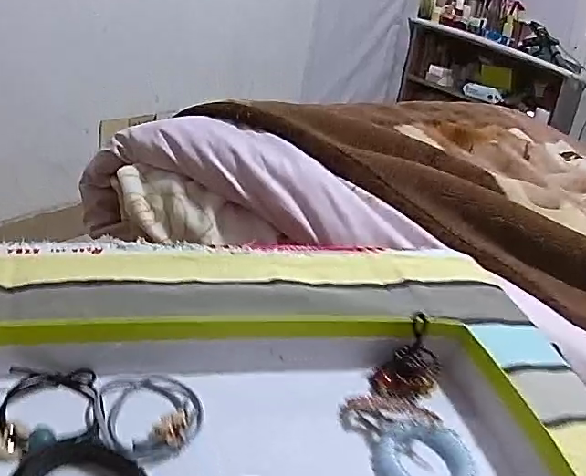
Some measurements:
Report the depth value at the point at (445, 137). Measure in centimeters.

95.7

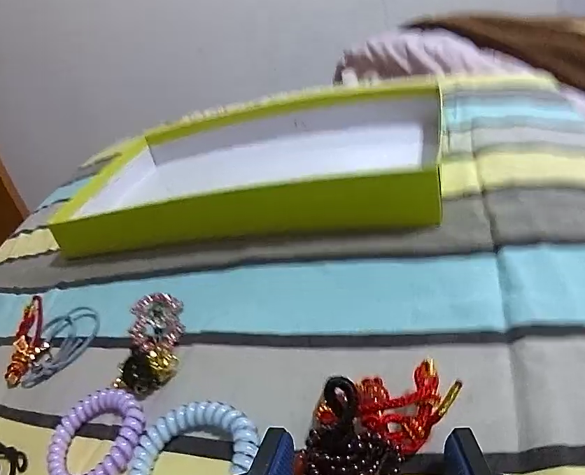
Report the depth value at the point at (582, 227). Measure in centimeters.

17.6

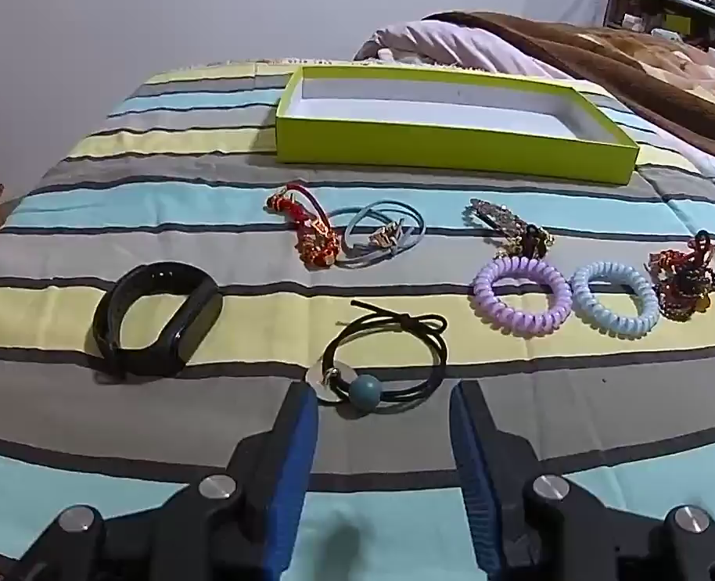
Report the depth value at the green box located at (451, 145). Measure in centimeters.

31.9

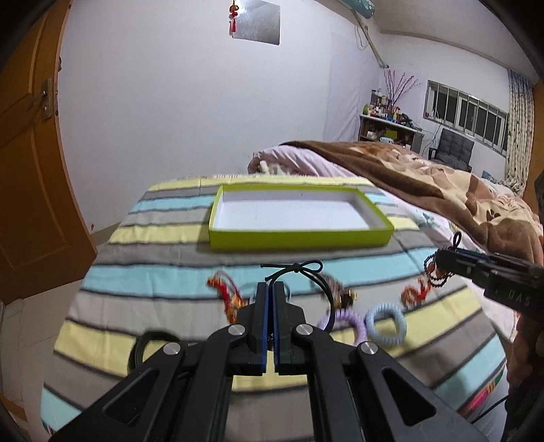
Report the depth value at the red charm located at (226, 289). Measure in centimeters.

22.3

